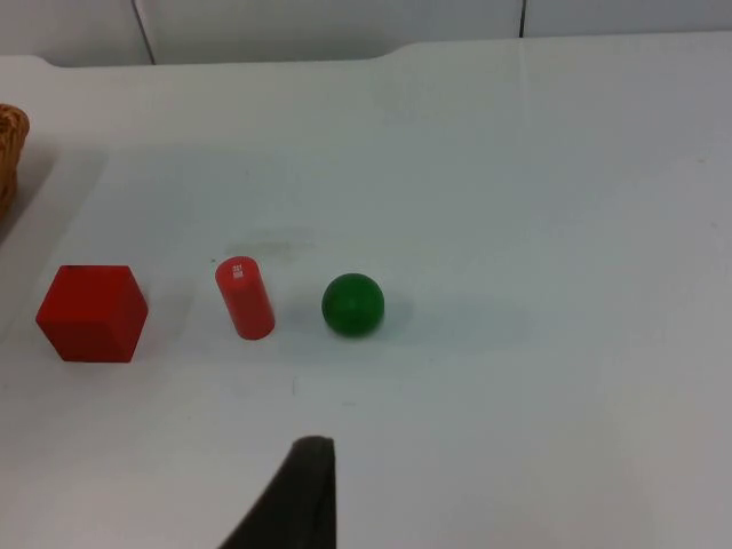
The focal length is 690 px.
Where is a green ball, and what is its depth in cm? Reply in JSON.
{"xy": [351, 297], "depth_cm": 46.3}
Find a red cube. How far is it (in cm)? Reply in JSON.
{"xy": [93, 313], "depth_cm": 45.5}
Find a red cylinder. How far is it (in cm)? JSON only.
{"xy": [240, 283], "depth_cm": 45.0}
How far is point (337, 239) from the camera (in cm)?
55.0
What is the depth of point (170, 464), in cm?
43.3
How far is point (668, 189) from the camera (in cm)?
55.9
